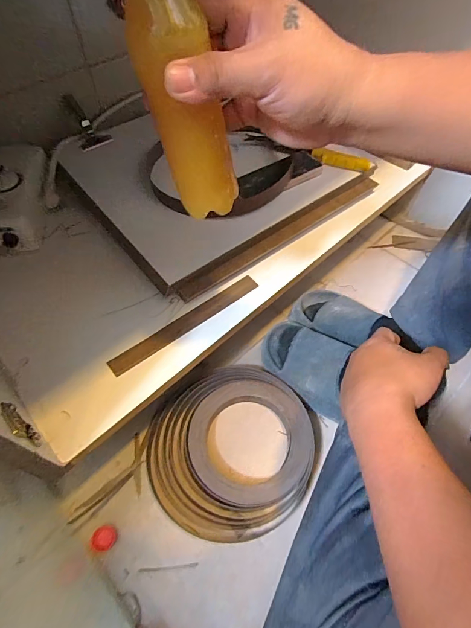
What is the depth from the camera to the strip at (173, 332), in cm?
51.5
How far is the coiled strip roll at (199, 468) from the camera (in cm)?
53.8
